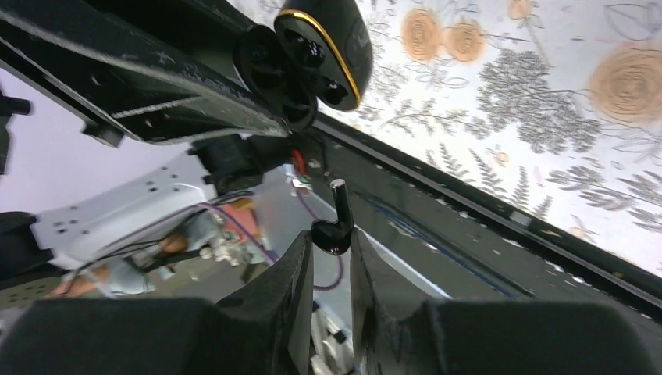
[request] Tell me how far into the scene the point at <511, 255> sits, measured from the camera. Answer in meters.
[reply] Somewhere near 0.292 meters.
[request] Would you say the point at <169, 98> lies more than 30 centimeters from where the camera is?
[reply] no
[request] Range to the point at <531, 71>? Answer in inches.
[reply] That's 8.5 inches.
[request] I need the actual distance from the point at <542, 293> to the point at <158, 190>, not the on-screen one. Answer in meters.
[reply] Close to 0.433 meters.
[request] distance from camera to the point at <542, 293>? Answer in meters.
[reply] That's 0.282 meters.
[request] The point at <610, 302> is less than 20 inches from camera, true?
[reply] yes
